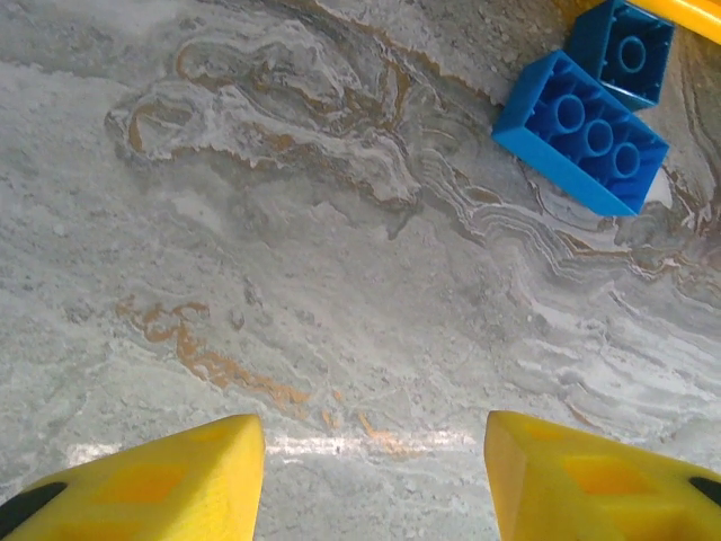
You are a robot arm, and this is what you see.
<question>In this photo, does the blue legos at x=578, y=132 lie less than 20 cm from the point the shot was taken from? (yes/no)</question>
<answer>Yes.</answer>
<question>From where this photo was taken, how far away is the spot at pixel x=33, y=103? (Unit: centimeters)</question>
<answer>12.7 cm.</answer>
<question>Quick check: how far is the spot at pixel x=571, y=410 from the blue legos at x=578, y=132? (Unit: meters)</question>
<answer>0.124 m.</answer>
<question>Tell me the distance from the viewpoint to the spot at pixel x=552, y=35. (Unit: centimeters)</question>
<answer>17.9 cm.</answer>
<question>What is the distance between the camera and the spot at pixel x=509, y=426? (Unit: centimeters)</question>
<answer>8.0 cm.</answer>
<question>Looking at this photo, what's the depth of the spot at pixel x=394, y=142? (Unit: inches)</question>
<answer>6.4 in.</answer>
